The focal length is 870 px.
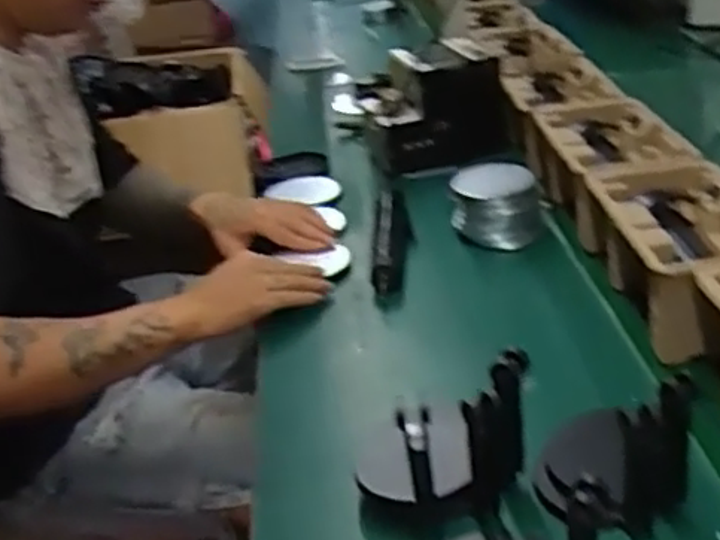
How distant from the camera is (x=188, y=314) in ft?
2.871

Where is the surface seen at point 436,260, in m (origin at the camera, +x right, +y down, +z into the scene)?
(0.090, -0.012, 1.009)

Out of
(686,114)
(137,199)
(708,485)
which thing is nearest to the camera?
(708,485)

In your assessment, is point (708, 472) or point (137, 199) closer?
point (708, 472)

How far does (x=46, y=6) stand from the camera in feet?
3.096

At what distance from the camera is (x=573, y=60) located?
4.043 feet

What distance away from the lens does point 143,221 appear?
1152 mm

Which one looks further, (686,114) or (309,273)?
(686,114)

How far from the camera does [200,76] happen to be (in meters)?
1.570

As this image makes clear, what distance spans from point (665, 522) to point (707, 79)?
1.358 meters

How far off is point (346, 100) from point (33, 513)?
79.5 centimetres

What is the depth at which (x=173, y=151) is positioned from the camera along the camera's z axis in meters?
1.370

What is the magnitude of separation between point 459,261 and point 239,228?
26.1 cm

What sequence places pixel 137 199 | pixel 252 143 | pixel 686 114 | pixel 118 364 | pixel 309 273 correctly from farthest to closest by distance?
pixel 686 114, pixel 252 143, pixel 137 199, pixel 309 273, pixel 118 364

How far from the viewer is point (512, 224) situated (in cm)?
97.8

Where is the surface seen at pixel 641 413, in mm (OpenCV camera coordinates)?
(183, 94, 553)

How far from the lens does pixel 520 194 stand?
962 millimetres

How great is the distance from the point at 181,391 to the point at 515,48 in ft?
2.438

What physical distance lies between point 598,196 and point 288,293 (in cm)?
33.1

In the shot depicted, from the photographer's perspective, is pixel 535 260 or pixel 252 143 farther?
pixel 252 143

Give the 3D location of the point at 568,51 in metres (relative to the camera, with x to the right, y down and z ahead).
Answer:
(0.316, -0.332, 1.274)

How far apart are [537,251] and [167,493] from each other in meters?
0.486

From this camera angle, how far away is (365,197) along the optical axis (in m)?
1.131
